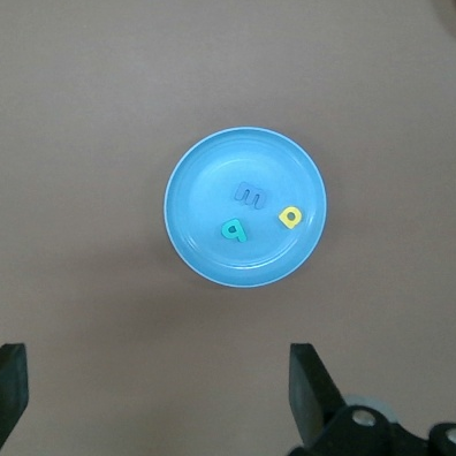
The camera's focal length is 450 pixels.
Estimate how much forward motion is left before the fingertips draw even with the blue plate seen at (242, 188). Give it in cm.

About 39.5 cm, forward only.

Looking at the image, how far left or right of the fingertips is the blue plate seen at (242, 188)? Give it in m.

Looks like 0.077 m to the right.

